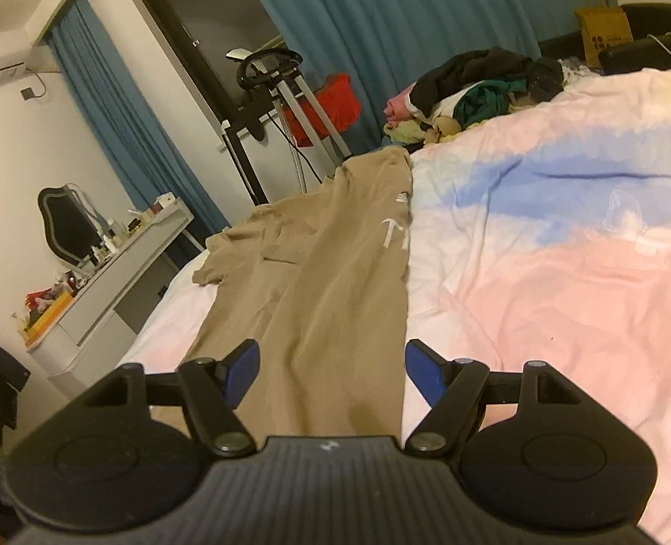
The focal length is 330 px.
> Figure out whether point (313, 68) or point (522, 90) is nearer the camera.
Point (522, 90) sits closer.
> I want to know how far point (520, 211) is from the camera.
Maybe 333 millimeters.
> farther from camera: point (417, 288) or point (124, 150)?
Point (124, 150) is further.
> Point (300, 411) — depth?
261 millimeters from the camera.
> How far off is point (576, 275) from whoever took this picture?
Depth: 232 millimeters.
